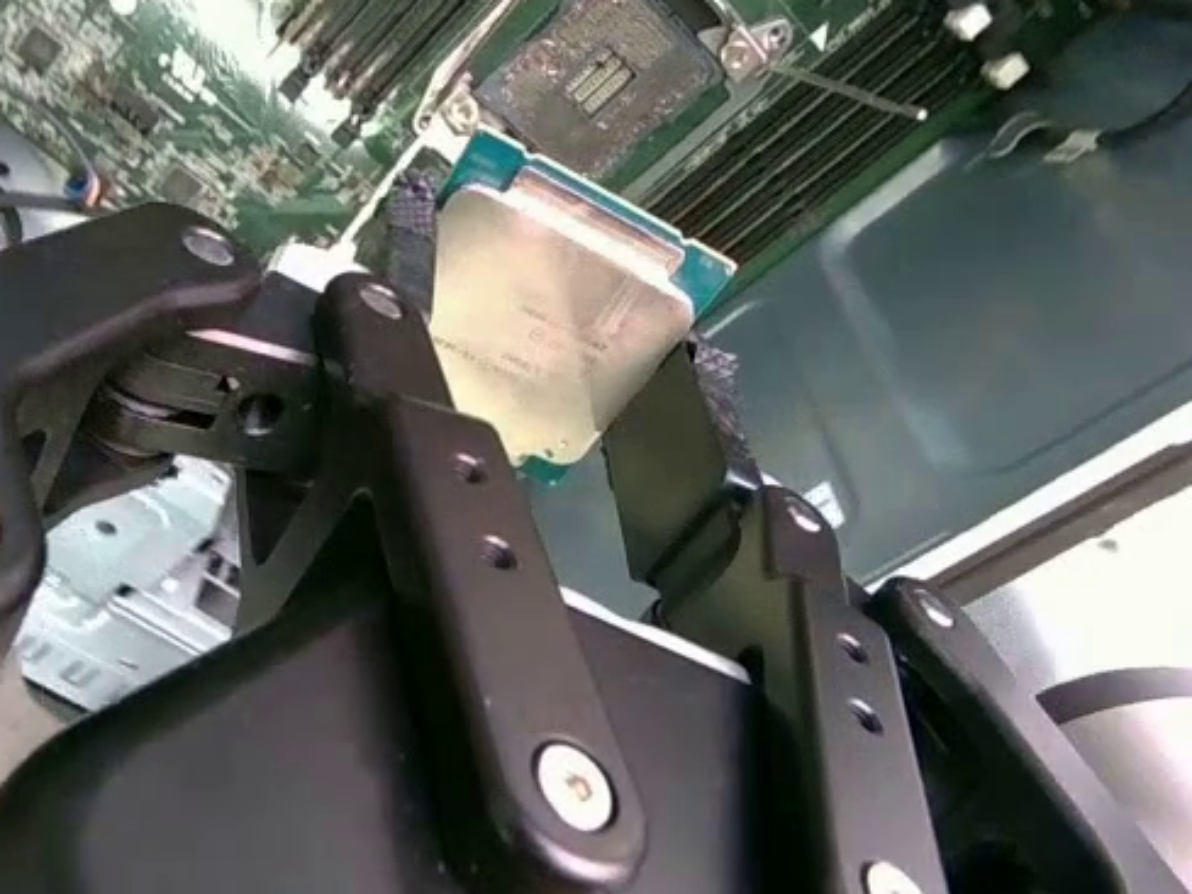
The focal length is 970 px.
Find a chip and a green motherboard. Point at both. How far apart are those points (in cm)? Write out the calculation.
Chip: at (613, 69), depth ~ 29.5 cm
Green motherboard: at (262, 3), depth ~ 28.8 cm
Gap across the image ~ 10.7 cm
Depth gap = 29.5 - 28.8 = 0.7 cm
Straight-line distance = sqrt(gap across the image**2 + depth gap**2) = sqrt(10.7**2 + 0.7**2) = 10.7 cm
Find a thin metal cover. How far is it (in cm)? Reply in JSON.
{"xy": [559, 308], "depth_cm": 14.7}
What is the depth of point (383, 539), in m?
0.08
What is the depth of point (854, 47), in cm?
28.8
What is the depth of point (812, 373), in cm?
28.7
